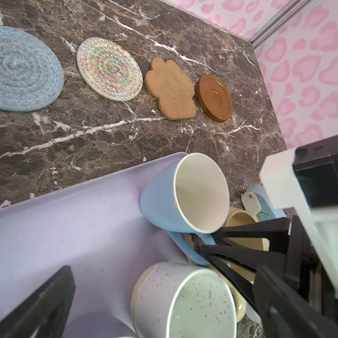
[INFO] end effector tip to the tray at (62, 222) distance (centimetres): 17
